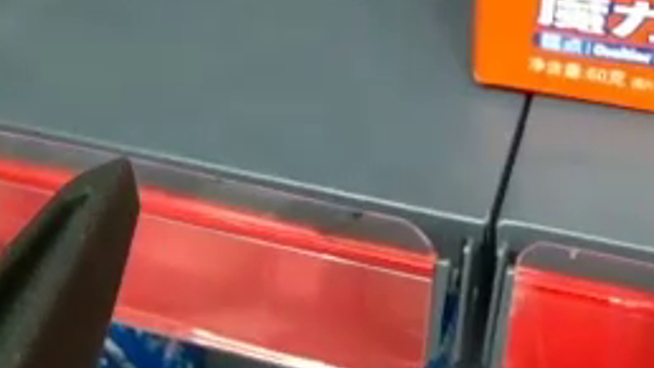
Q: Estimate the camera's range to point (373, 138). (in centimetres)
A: 21.7
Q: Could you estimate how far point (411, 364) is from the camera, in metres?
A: 0.207
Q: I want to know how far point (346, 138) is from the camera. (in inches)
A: 8.6
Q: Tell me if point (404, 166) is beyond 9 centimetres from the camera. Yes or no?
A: Yes.
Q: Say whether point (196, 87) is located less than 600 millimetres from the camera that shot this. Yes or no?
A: Yes.
